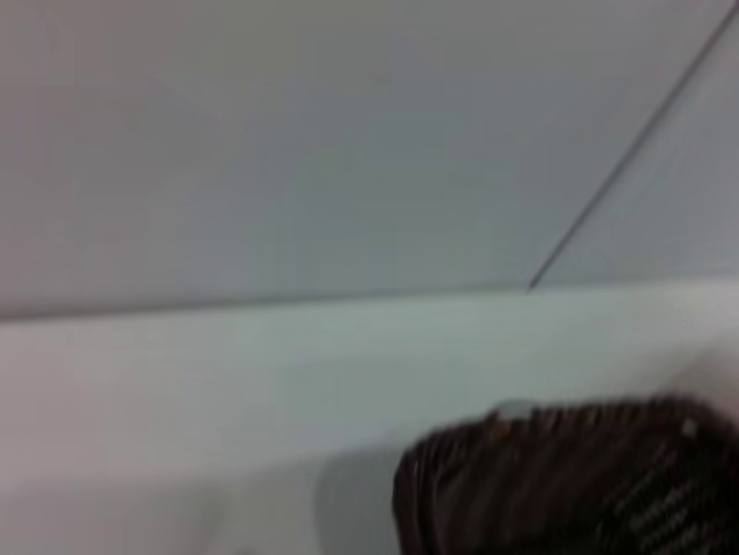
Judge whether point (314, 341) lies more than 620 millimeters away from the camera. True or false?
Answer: false
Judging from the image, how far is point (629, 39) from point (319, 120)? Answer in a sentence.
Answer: That's roughly 160 millimeters.
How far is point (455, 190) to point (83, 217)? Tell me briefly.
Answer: Roughly 207 millimeters in a straight line.
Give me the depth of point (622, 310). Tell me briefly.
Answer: About 611 millimeters.
